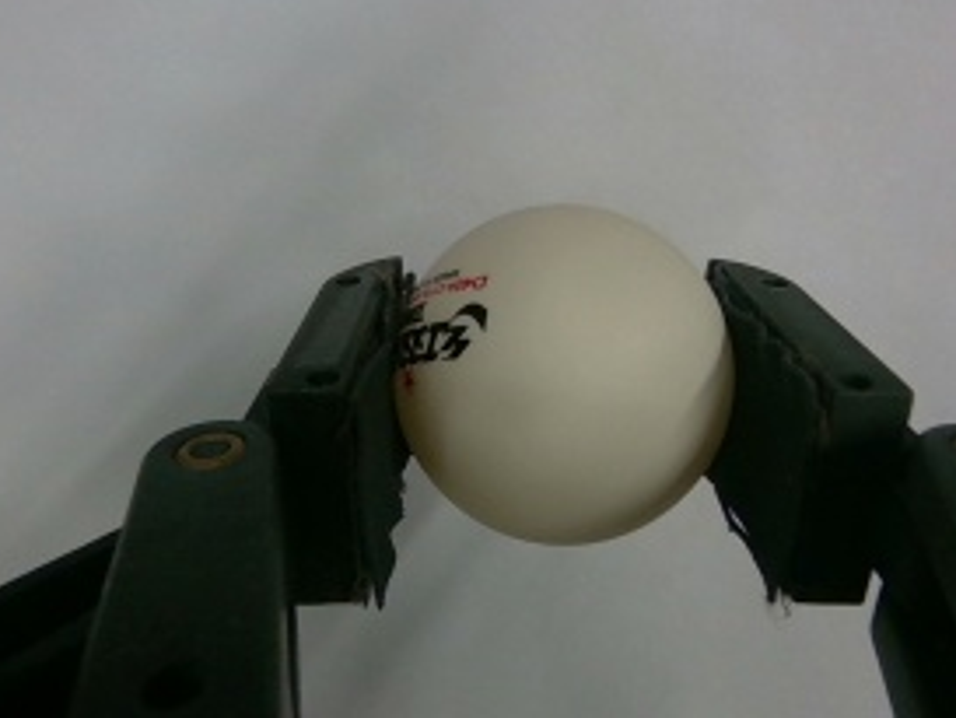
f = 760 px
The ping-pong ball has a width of 3 cm.
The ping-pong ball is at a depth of 7 cm.
